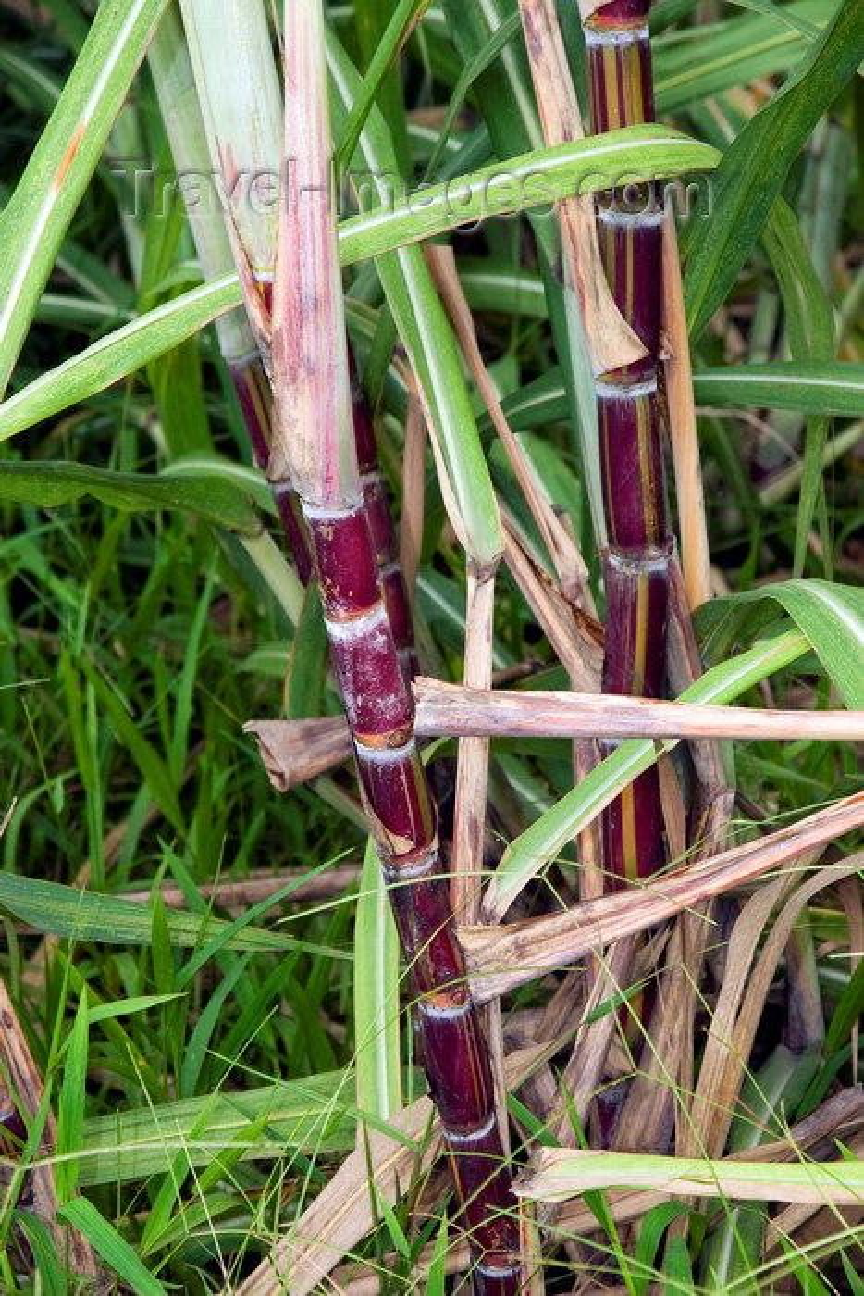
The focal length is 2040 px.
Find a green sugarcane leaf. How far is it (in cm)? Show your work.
Position in the image: (428, 347)
Edge pixels: (332, 39), (491, 561)
Size in the image = √((491 - 332)² + (561 - 39)²) = 546 px
Physical size ≈ 32.1 cm
Depth = focal length · physical size / size in the image = 2040 · 32.1 / 546 = 119.9 cm
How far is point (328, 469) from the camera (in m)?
1.05
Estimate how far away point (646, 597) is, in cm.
121.7
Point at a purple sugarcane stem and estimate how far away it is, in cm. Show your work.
Position in the image: (415, 887)
Edge pixels: (332, 510), (509, 1293)
Size in the image = √((509 - 332)² + (1293 - 510)²) = 803 px
Physical size ≈ 45.8 cm
Depth = focal length · physical size / size in the image = 2040 · 45.8 / 803 = 116.4 cm
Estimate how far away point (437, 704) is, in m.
1.12
